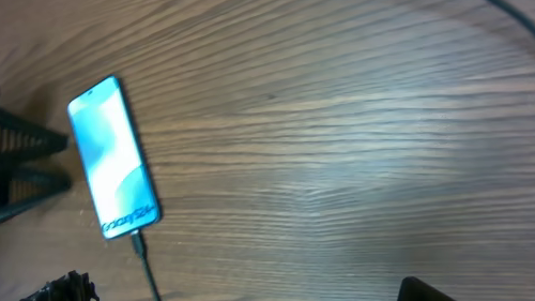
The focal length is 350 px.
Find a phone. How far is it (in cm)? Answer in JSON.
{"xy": [119, 182], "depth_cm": 35.1}
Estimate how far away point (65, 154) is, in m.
0.390
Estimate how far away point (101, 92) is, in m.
0.360
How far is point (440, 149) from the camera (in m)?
0.251
